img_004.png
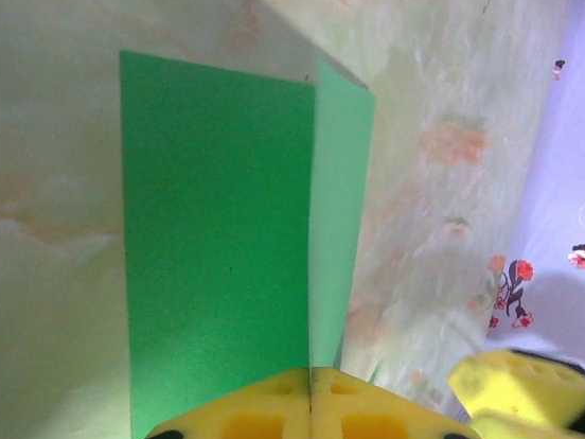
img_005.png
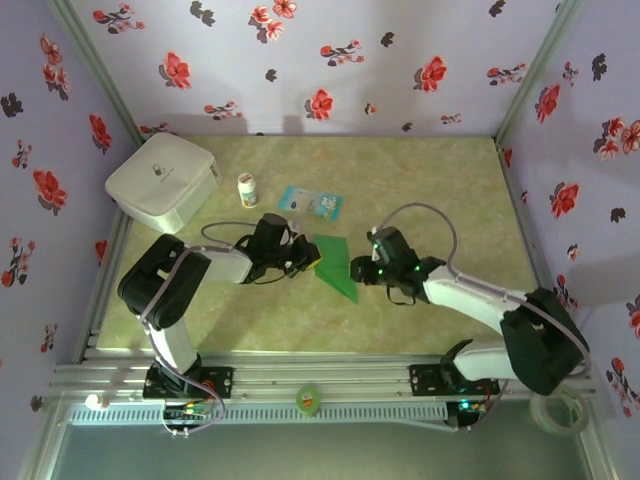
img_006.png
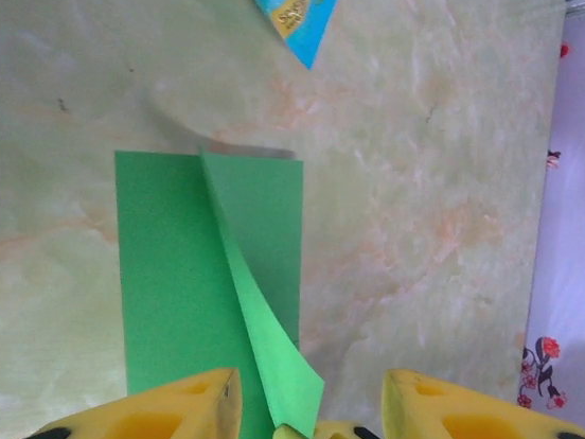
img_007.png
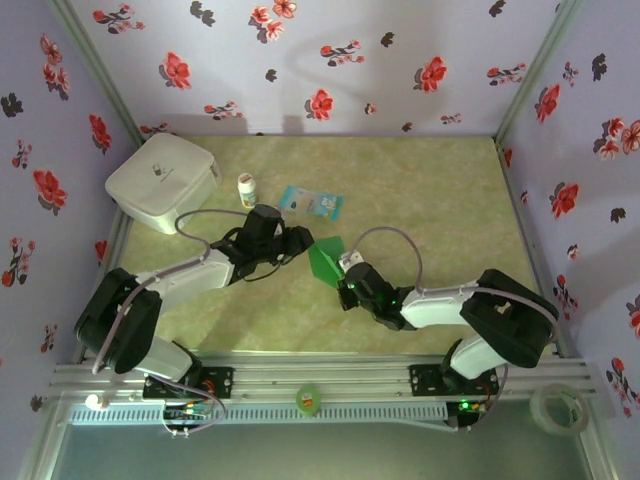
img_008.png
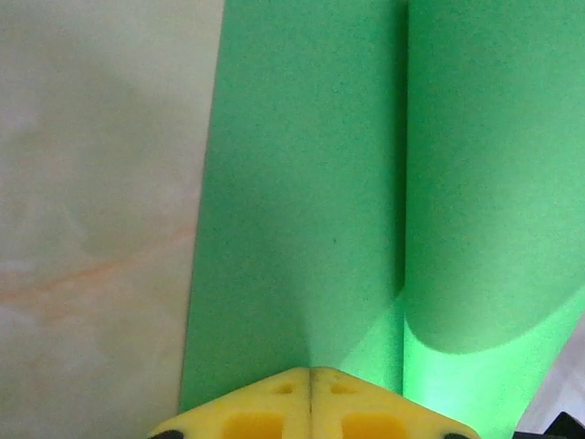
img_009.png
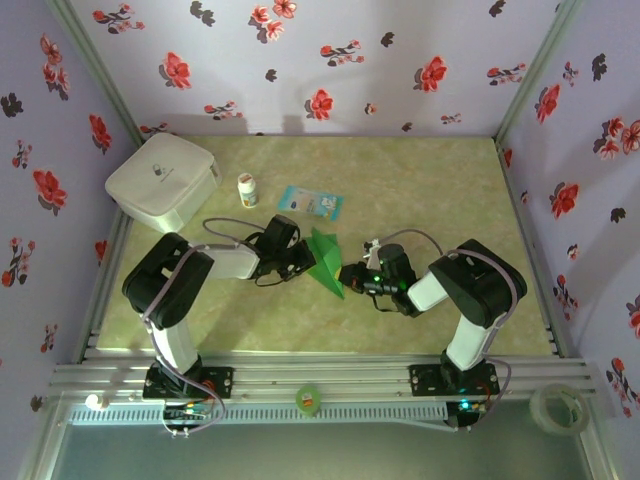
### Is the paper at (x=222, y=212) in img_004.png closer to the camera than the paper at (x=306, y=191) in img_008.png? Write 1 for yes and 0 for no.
0

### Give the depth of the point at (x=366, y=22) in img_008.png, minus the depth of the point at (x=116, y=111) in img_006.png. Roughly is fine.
-8 cm.

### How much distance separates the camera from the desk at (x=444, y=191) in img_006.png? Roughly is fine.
36 cm.

